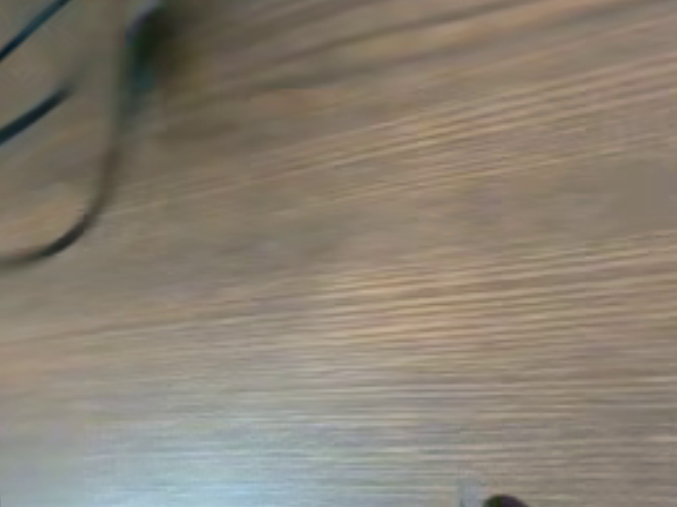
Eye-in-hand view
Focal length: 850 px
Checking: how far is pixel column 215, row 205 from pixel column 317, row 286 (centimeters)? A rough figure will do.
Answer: ~5 cm.
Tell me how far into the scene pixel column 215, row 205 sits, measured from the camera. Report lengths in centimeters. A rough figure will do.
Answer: ~30 cm.
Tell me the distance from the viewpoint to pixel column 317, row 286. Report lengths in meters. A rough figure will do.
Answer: ~0.28 m.
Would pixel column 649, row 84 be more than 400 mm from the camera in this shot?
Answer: No.
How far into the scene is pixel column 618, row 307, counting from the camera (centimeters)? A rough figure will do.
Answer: ~23 cm.
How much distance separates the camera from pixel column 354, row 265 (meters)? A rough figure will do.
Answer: ~0.27 m.
